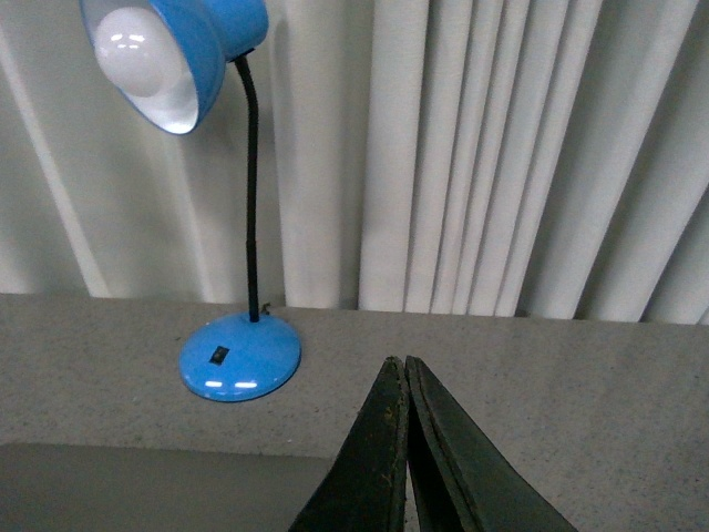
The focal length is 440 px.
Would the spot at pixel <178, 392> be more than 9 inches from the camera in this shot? yes
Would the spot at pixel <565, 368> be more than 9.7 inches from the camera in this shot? yes
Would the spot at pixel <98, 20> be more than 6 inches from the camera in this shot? yes
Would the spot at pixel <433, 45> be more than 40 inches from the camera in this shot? no
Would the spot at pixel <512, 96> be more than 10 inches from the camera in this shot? yes
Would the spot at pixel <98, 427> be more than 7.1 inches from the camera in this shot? yes
